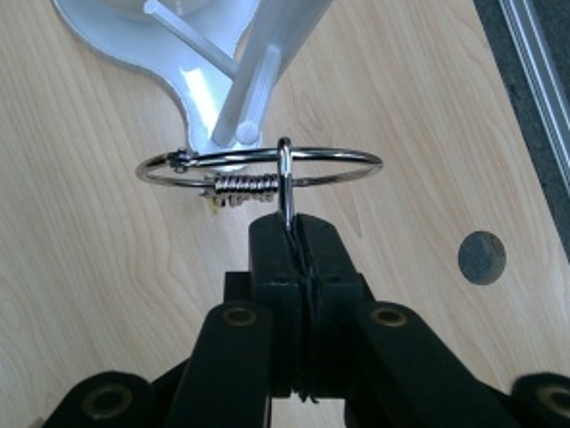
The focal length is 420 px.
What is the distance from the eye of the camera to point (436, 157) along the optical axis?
0.39 metres

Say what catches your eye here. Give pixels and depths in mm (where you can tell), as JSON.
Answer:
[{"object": "short peg", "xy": [257, 103], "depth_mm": 129}, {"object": "key ring", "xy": [259, 168]}]

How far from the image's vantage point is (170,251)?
12.91 inches

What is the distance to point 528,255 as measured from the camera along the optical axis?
1.354 ft

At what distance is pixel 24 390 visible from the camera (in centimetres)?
29.5

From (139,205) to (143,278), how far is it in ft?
0.19

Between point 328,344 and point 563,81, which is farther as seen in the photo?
point 563,81

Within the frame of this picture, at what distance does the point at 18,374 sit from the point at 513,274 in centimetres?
43.2

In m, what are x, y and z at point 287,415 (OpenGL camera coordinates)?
(0.002, -0.167, -0.345)

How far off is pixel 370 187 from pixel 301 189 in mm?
63

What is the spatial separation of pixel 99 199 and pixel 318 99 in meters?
0.20

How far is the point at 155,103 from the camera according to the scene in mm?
330

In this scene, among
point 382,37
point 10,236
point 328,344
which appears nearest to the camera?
point 328,344

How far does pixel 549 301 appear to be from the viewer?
0.42 meters

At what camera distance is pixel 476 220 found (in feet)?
1.31

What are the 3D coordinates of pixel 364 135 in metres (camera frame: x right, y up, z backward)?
(0.069, 0.068, -0.375)

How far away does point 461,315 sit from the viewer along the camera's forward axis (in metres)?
0.39

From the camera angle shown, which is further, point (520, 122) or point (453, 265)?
point (520, 122)
